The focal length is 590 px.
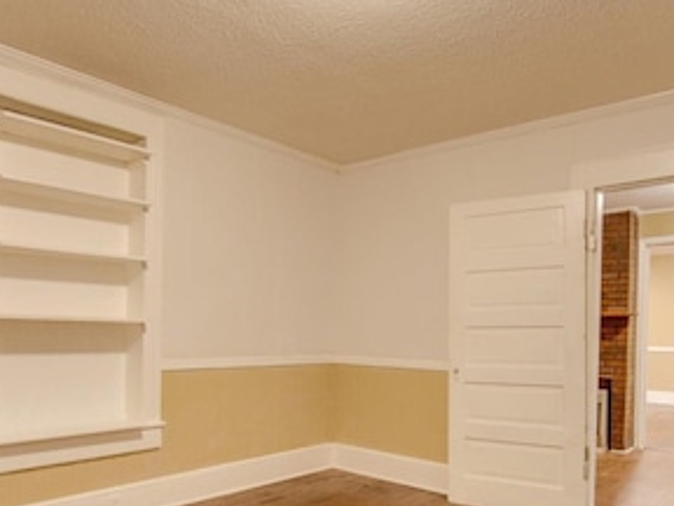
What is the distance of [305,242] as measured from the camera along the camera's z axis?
4.81m

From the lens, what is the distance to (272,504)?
12.2ft

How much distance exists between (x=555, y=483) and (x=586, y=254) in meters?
1.43

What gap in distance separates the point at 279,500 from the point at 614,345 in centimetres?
403

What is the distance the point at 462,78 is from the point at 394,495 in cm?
274

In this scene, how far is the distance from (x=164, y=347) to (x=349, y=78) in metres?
1.96

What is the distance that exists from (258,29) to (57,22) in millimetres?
924

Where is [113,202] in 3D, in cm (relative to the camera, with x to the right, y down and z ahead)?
(-130, -27, 341)

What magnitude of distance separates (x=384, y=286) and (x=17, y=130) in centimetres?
276

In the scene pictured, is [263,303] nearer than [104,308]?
No

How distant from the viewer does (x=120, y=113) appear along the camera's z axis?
11.6 ft

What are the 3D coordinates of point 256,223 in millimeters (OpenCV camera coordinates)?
(-615, -181, 4413)

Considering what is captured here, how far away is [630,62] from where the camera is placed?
3281mm

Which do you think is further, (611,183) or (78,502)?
(611,183)

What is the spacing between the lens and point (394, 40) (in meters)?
3.06

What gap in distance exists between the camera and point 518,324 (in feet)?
12.8

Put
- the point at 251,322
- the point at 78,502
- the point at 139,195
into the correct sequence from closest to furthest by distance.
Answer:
the point at 78,502 → the point at 139,195 → the point at 251,322

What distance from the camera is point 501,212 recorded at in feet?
13.4

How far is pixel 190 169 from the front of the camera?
13.1ft

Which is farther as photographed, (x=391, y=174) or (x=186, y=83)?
(x=391, y=174)

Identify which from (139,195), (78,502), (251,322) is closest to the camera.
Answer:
(78,502)

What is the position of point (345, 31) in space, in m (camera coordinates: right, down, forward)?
(0.02, -1.00, 2.96)

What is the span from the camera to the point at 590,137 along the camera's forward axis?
3.91 metres
